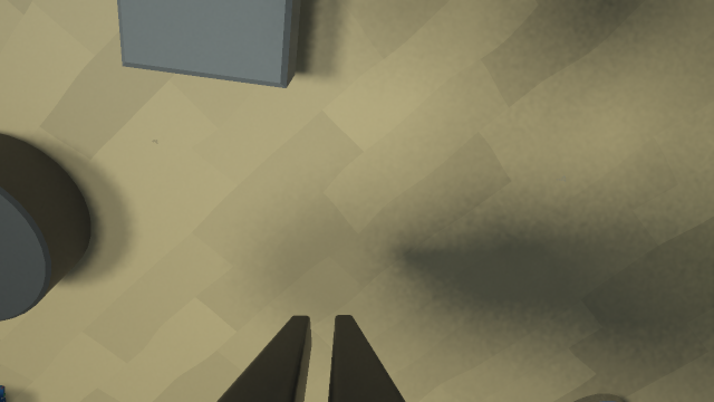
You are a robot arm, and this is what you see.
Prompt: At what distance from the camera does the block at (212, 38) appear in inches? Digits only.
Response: 4.0

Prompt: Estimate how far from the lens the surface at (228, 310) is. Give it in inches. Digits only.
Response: 6.3

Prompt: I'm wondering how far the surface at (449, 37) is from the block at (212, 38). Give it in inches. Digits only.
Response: 2.4

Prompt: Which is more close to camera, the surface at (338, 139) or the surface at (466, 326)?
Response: surface at (338, 139)

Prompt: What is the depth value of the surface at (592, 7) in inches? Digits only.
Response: 4.7

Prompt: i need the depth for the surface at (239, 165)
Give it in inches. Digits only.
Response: 5.4

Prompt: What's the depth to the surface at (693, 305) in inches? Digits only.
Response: 6.3

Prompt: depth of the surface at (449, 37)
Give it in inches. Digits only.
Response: 4.8

